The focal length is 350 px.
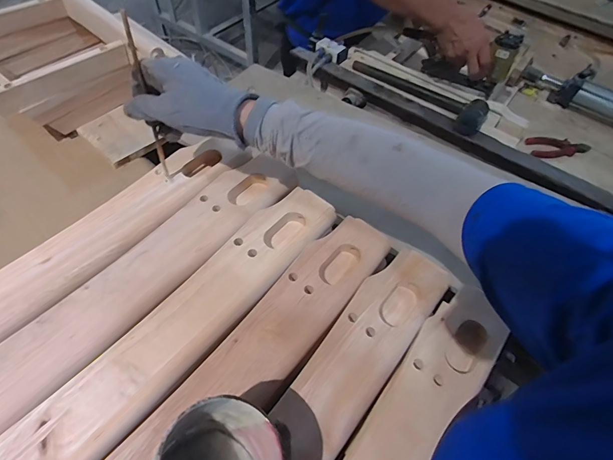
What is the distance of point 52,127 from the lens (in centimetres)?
75.0

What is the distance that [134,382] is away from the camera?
12.12 inches

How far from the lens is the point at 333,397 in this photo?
1.025 feet

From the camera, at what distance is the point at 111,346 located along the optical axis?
326 millimetres

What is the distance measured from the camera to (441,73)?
0.852 metres

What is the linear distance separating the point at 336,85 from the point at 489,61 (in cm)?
34.9

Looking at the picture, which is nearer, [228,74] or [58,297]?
[58,297]

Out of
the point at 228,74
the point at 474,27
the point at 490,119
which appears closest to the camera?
the point at 474,27

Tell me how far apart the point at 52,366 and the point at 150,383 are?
0.288 ft

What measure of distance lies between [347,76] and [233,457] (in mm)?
794

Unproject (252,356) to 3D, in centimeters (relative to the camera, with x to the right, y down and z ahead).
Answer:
(-5.1, 11.8, 32.9)

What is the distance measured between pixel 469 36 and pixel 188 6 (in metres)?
2.017

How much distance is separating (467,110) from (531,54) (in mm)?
426

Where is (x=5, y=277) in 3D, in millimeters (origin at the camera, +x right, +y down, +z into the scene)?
(-300, 48, 350)

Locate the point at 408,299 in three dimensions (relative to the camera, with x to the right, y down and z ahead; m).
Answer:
(0.115, 0.077, 0.394)

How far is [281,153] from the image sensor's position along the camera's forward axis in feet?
1.087

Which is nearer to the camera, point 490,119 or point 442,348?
point 442,348

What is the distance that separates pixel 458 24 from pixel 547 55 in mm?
440

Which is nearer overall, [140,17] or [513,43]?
[513,43]

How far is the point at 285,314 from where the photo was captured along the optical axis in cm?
35.2

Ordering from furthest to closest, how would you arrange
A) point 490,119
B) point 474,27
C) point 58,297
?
point 490,119 > point 474,27 > point 58,297

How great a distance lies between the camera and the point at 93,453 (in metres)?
0.280

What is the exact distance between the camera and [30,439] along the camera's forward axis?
0.282 meters
